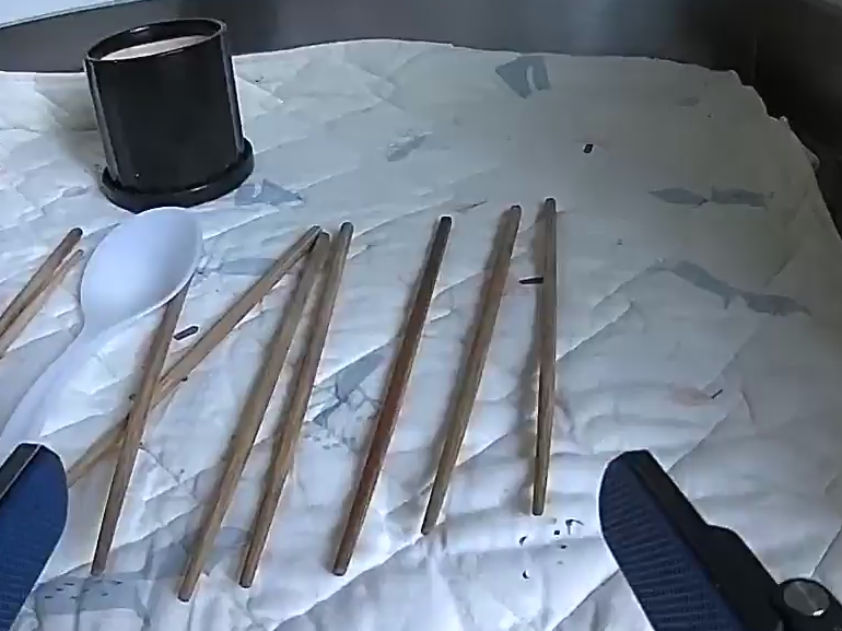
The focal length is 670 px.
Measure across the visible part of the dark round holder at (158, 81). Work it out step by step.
Real span ≈ 9.8 cm
Edges: (97, 124), (237, 105)
Apparent span = √((237 − 97)² + (124 − 105)²) = 141 px
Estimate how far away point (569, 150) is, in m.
0.475
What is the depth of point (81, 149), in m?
0.568
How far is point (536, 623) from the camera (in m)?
0.189
